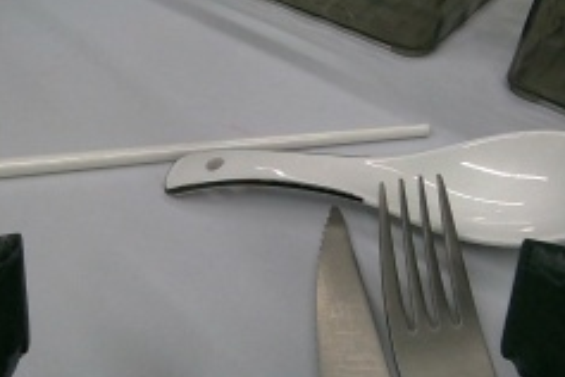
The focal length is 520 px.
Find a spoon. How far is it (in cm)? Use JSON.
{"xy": [539, 184], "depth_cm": 15.0}
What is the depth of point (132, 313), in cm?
15.6
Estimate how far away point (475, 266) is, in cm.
14.7
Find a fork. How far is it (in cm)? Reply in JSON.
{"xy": [435, 330], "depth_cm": 13.6}
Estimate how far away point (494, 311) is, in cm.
13.8
